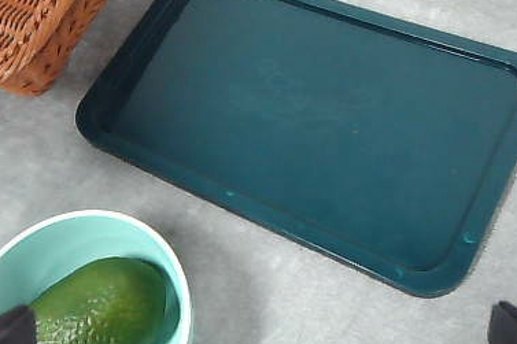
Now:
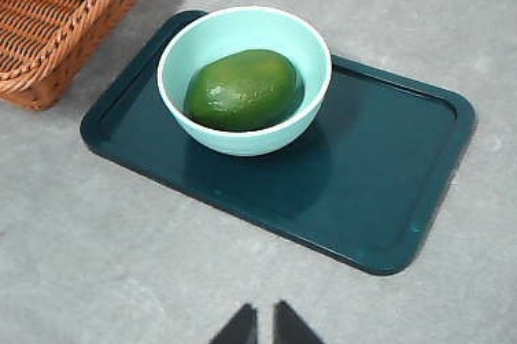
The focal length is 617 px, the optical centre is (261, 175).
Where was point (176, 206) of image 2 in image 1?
[184, 210]
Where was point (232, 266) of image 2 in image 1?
[248, 285]
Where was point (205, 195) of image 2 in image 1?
[216, 197]
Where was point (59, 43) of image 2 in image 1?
[40, 22]
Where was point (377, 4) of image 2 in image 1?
out of view
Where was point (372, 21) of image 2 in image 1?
out of view
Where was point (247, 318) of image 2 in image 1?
on the gripper
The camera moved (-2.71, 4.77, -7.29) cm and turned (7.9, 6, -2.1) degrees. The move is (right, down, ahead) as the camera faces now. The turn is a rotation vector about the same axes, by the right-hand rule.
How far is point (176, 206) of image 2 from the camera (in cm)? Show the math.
In image 1: (184, 210)
Lens distortion: small
Without the rotation = (184, 210) rotated by (-7.9, -6, 2.1) degrees = (112, 294)
Parallax in y = 294 - 206 = 88 px
Pixels from centre = 294 - 175 = 119 px
Depth = (focal length * move down - pixels from centre * move ahead) / parallax = (617 * 4.77 - 119 * (-7.29)) / 88 = (2943.09 - (-867.51)) / 88 = 3810.6 / 88 = 43.3 cm
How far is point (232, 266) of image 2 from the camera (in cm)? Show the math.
In image 1: (248, 285)
Lens distortion: small
Without the rotation = (248, 285) rotated by (-7.9, -6, 2.1) degrees = (175, 375)
Parallax in y = 375 - 266 = 109 px
Pixels from centre = 375 - 175 = 200 px
Depth = (focal length * move down - pixels from centre * move ahead) / parallax = (617 * 4.77 - 200 * (-7.29)) / 109 = (2943.09 - (-1458)) / 109 = 4401.09 / 109 = 40.4 cm
